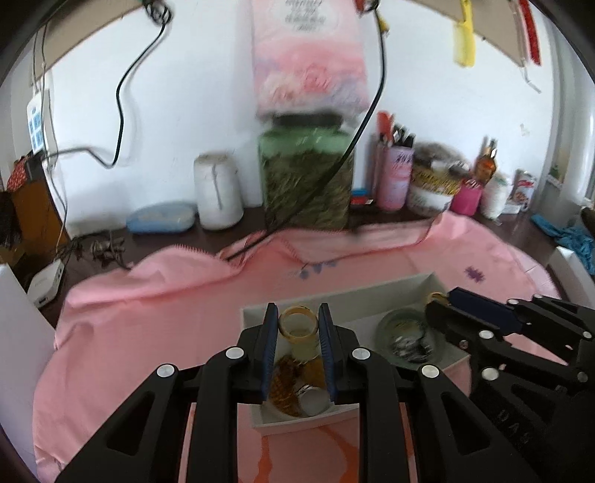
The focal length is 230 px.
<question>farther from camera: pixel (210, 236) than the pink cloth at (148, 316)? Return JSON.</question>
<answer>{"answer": true}</answer>
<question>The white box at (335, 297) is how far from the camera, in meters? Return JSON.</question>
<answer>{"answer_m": 0.186}</answer>
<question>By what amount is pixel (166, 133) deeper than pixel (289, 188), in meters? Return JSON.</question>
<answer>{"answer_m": 0.039}</answer>
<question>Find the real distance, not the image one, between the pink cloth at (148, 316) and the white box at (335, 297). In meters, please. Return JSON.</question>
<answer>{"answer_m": 0.205}</answer>
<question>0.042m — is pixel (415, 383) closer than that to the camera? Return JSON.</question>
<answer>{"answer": false}</answer>
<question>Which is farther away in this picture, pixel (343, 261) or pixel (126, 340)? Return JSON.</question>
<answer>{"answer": "pixel (343, 261)"}</answer>
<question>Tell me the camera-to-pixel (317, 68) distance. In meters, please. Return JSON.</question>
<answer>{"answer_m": 0.189}</answer>
